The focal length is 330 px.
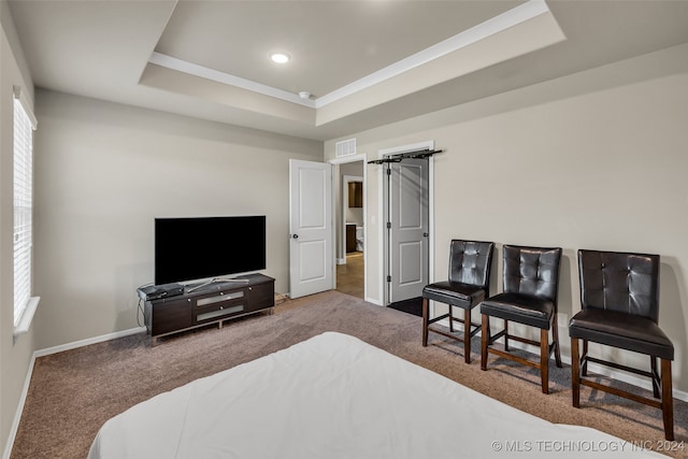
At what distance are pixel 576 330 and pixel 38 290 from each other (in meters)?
4.34

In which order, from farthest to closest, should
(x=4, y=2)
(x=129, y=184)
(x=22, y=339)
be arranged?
1. (x=129, y=184)
2. (x=22, y=339)
3. (x=4, y=2)

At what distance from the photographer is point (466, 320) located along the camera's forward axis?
2.83 meters

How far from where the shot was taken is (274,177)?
461cm

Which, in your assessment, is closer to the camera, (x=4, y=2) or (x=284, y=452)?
(x=284, y=452)

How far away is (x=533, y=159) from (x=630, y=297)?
4.29 ft

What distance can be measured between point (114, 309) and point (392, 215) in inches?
132

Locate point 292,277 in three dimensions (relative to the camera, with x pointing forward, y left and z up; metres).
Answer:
(4.70, 0.73, -0.69)

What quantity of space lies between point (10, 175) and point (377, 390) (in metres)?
2.30

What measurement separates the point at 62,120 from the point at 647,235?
4.94m

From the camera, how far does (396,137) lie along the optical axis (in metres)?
4.13

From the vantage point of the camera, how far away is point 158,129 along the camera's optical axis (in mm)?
3584

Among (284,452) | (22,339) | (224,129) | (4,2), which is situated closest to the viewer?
(284,452)

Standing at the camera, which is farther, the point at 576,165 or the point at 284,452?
the point at 576,165

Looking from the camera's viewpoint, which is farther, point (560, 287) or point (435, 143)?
point (435, 143)

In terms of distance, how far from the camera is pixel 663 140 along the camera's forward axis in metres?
2.32

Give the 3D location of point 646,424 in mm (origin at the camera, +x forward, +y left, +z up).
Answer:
(2000, -1837, -1181)

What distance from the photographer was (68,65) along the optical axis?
249 cm

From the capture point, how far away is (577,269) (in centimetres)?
270

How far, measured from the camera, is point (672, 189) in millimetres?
2289

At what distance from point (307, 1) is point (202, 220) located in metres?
2.37

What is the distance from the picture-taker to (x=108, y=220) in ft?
10.8

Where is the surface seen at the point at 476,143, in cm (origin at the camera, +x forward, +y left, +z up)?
(335, -135, 87)
